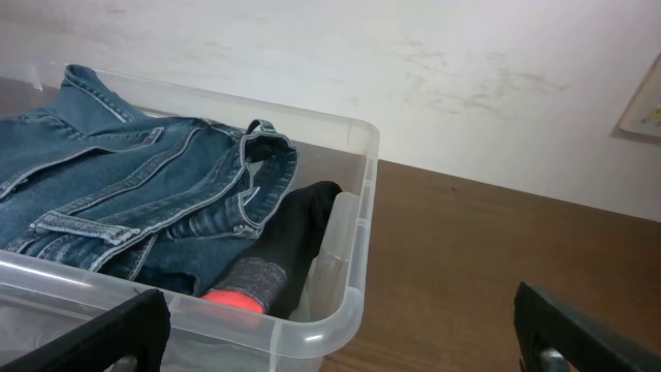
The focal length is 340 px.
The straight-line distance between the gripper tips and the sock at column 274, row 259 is 5.5 inches.
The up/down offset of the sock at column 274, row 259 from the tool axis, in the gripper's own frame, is 2.8 inches down.
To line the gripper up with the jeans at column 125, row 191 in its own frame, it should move 5.8 inches left and 1.3 inches down.
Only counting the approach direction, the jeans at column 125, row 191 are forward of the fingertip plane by 5.7 inches.
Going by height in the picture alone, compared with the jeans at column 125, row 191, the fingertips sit lower.
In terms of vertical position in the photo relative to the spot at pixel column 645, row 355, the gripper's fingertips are further up.
